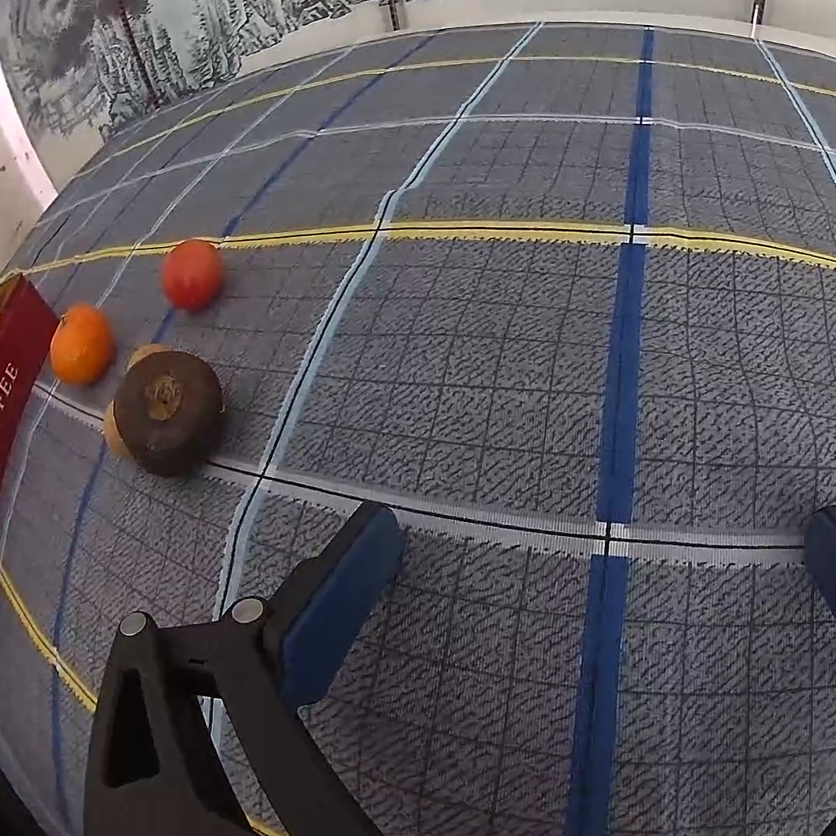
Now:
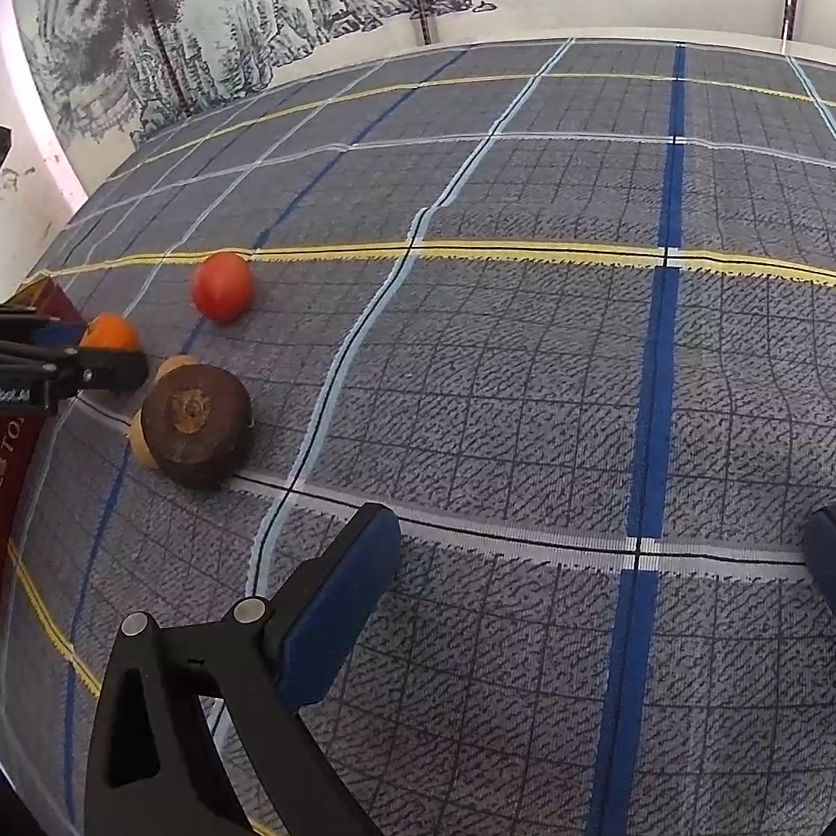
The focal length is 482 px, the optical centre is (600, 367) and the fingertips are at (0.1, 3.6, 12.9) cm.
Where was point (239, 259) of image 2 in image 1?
[209, 247]
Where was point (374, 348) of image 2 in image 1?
[347, 339]
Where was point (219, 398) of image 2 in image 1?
[191, 385]
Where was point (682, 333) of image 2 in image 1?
[649, 307]
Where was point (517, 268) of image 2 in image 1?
[484, 247]
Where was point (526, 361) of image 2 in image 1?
[495, 349]
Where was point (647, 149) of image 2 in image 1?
[614, 130]
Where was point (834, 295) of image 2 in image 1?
[801, 271]
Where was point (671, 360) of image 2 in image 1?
[637, 341]
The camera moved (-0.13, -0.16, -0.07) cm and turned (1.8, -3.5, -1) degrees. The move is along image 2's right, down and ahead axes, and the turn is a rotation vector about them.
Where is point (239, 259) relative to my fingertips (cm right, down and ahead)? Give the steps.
Match in image 1: (209, 247)
Lens distortion: too large to triangulate
Depth by eye ≈ 16.2 cm
Right of the camera ≈ -15.7 cm
Down from the camera ≈ -4.7 cm
From the fingertips = (right, down, depth) − fingertips = (-15.7, -4.7, 16.2) − (0.1, 3.6, 12.9) = (-15.8, -8.3, 3.3) cm
Is that point where the fingertips would close? no
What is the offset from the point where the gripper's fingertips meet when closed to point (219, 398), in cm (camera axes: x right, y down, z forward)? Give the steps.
Match in image 1: (191, 385)
Lens distortion: too large to triangulate
Depth by eye ≈ 11.6 cm
Right of the camera ≈ -12.0 cm
Down from the camera ≈ 1.0 cm
From the fingertips = (right, down, depth) − fingertips = (-12.0, 1.0, 11.6) − (0.1, 3.6, 12.9) = (-12.1, -2.6, -1.3) cm
Is that point where the fingertips would close? no
